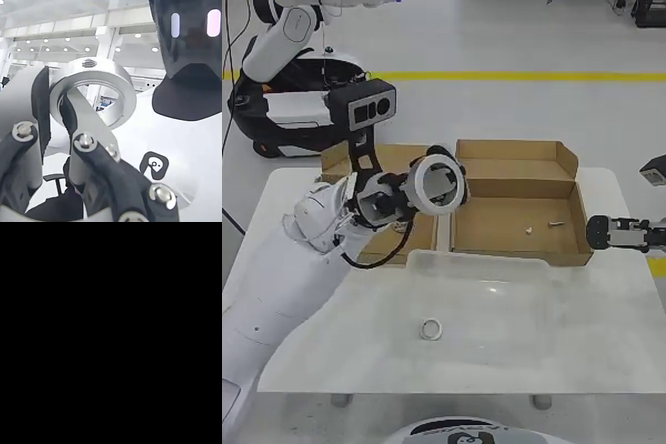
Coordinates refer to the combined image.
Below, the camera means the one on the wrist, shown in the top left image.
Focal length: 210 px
Does the camera see pixel column 134, row 14 from a shorter distance than pixel column 218, row 183?
=> nope
More than 20 centimeters between the camera and pixel column 148, row 96?
=> yep
Checking: how far is pixel column 44, row 2 from pixel column 148, row 96? Roughly is fine.
=> roughly 759 centimeters
Depth reading at pixel column 182, row 214? Roughly is fine.
=> It's 25 centimeters away.
What's the distance to pixel column 44, row 2 from the camera position? Roughly is fine.
=> Close to 664 centimeters.
Given 200 centimeters, is pixel column 45, row 221 nearer the camera than that?
=> yep
